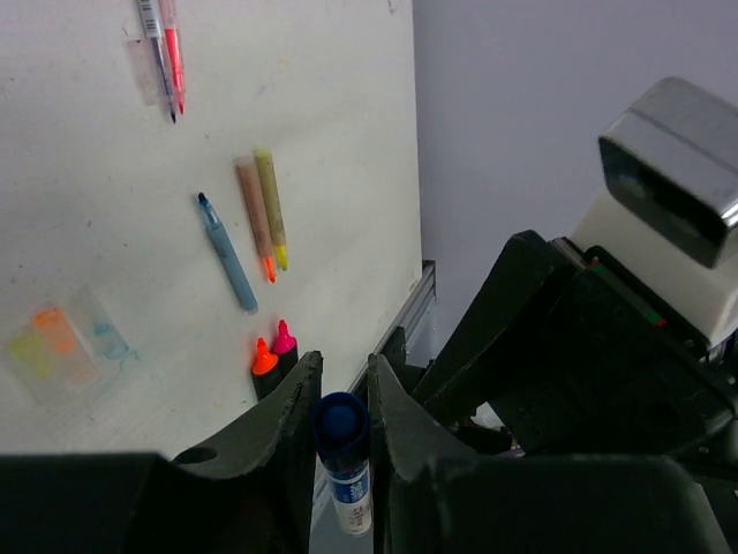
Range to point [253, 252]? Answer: 0.358 meters
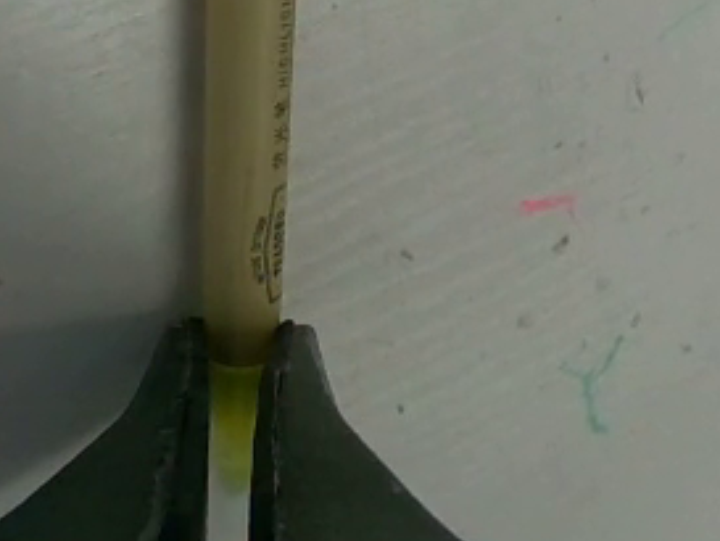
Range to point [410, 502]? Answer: 0.086 meters
